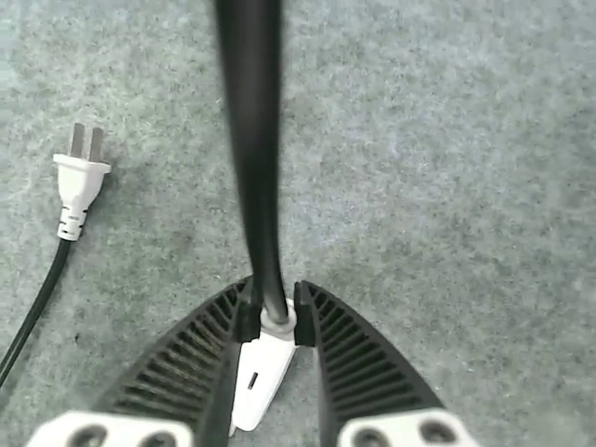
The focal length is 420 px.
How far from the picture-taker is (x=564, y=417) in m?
0.166

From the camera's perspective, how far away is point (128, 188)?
0.753 feet

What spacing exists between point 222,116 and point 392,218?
0.356 feet

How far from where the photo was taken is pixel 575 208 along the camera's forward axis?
0.183m

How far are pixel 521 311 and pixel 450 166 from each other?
0.233 ft

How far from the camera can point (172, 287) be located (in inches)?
8.25

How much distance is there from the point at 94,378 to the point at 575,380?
21.1cm

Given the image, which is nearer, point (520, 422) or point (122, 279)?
point (520, 422)

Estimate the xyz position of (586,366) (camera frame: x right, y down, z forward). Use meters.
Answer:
(0.117, 0.059, 0.168)

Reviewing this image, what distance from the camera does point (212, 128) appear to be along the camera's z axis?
23.2 centimetres

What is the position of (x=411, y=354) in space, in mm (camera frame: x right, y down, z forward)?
(51, 58, 184)

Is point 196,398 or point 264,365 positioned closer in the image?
point 196,398

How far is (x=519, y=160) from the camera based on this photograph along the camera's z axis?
194mm

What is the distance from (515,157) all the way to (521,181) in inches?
0.46

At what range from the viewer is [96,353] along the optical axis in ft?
0.676

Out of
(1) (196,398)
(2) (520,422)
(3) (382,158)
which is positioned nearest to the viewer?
(1) (196,398)

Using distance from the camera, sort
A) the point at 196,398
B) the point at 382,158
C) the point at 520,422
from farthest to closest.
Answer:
1. the point at 382,158
2. the point at 520,422
3. the point at 196,398

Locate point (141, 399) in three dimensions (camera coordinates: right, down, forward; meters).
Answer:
(-0.030, 0.035, 0.082)

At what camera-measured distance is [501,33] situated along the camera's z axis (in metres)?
0.218

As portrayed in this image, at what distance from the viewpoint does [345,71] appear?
229 mm

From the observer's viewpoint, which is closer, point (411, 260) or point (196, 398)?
point (196, 398)

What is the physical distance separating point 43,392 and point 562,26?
31.4 cm
